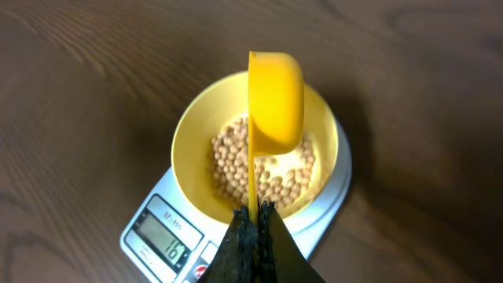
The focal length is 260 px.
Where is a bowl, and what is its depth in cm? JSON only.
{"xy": [218, 105], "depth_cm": 21.5}
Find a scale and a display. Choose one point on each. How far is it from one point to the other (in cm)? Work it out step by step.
Scale: pixel (171, 237), depth ≈ 23.0 cm
Display: pixel (154, 231), depth ≈ 23.6 cm
Offset across the image ≈ 1.8 cm
Depth offset = 23.6 - 23.0 = 0.6 cm
Distance = sqrt(offset across the image^2 + depth offset^2) = sqrt(1.8^2 + 0.6^2) = 1.9 cm
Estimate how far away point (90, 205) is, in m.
0.28
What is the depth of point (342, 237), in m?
0.22
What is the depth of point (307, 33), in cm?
31.6
